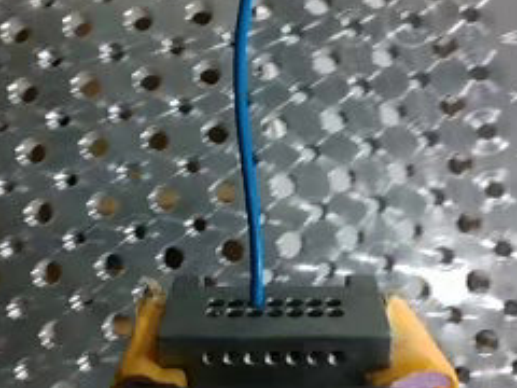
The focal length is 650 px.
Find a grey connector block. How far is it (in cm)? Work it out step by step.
Position in the image: (309, 341)
Opposite edges: (160, 331), (388, 331)
Size in the image = 388 − 160 = 228 px
True size ≈ 4.2 cm
Distance from the camera = focal length × true size / size in the image = 650 × 4.2 / 228 = 12.0 cm
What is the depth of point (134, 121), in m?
0.214
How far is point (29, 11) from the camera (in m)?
0.213
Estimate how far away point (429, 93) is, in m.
0.219
